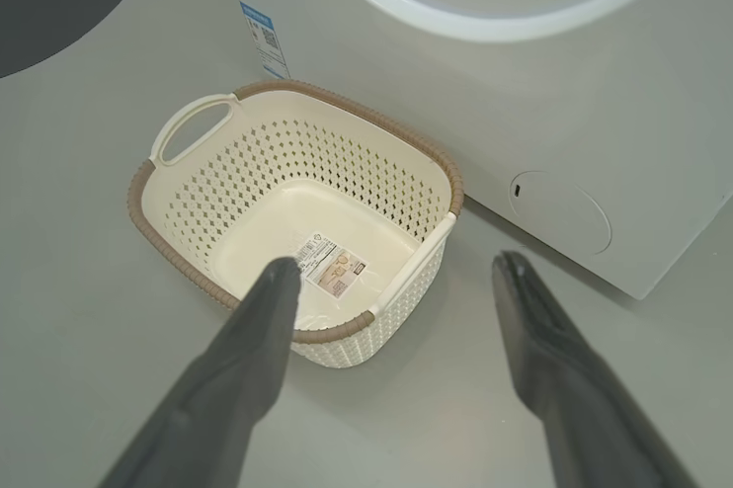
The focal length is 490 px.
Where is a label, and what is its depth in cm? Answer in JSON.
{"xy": [330, 267], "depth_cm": 55.4}
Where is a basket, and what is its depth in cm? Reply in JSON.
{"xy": [307, 183], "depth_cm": 62.1}
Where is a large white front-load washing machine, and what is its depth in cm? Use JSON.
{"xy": [598, 7], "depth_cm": 31.2}
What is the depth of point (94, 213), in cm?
63.4
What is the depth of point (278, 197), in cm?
62.0
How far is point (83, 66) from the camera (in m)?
0.821
